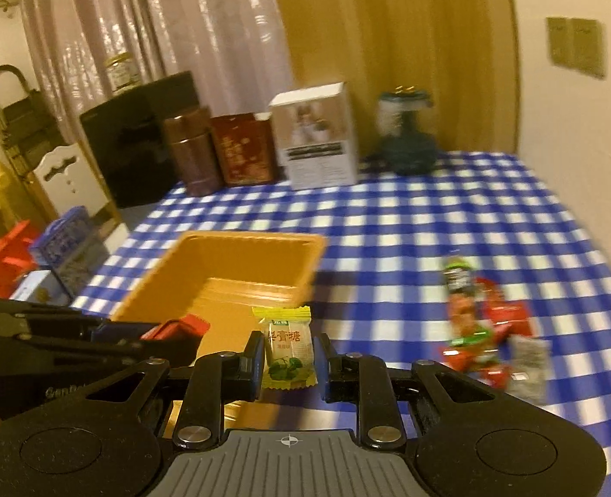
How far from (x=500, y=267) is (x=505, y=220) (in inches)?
4.60

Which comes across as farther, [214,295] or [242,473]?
[214,295]

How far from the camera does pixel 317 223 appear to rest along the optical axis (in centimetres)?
52.5

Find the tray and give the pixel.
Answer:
[242,267]

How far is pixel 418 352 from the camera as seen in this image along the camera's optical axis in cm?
29.7

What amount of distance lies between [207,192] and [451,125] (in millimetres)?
567

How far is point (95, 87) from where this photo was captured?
1.441 m

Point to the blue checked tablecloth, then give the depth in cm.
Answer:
(420,223), 47.4 cm

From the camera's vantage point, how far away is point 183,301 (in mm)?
414

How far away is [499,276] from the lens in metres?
0.354

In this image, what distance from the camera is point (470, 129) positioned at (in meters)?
0.628

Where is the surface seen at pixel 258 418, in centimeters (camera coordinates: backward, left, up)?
(-26.9, 4.2, -15.7)

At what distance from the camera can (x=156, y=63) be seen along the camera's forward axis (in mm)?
1341

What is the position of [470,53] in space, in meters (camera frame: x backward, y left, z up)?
(-0.525, -0.349, 0.409)

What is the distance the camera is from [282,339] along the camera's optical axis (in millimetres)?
138

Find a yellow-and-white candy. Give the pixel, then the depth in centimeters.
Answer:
[289,347], 13.5 centimeters

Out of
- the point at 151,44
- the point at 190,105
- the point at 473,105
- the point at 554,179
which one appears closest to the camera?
the point at 554,179

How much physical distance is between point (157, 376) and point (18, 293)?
99.2 cm

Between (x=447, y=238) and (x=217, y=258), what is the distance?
1.067 ft

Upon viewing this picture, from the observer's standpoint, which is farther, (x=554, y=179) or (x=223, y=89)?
(x=223, y=89)
